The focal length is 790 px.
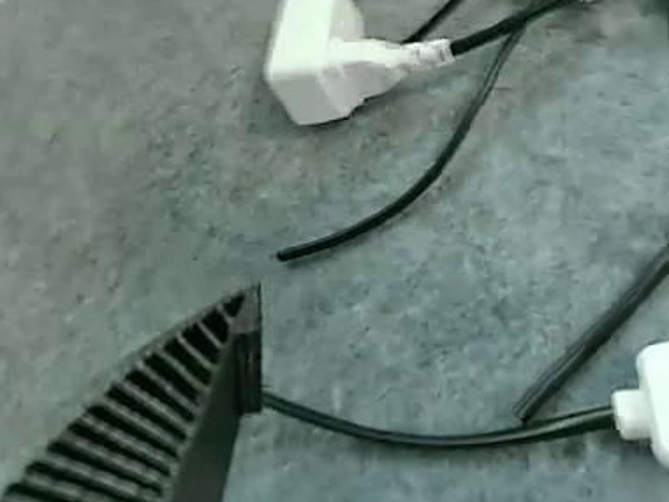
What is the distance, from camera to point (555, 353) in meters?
0.217

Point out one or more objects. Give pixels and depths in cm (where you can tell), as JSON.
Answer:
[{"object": "loose white plug", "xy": [317, 71], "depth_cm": 25.0}, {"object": "black cable", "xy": [428, 439]}]

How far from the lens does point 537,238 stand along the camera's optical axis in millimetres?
231

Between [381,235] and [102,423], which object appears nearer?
[102,423]

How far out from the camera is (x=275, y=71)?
254mm

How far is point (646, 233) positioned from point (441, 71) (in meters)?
0.089

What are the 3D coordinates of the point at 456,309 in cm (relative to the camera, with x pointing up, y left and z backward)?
(-1.7, -3.5, -23.2)

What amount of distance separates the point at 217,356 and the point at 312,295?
0.142m

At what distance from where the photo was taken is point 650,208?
222 millimetres

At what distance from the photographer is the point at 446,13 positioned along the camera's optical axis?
0.270m

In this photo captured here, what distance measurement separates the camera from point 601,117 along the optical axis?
0.239m

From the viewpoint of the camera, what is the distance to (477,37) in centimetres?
24.3

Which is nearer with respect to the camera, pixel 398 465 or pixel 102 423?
pixel 102 423

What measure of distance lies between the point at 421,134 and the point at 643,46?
72 mm

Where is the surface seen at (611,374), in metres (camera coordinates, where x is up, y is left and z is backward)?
(-0.031, -0.070, -0.209)

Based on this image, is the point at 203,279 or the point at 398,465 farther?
the point at 203,279

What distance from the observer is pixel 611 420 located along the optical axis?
20.2cm

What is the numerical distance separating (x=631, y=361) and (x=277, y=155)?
136 mm
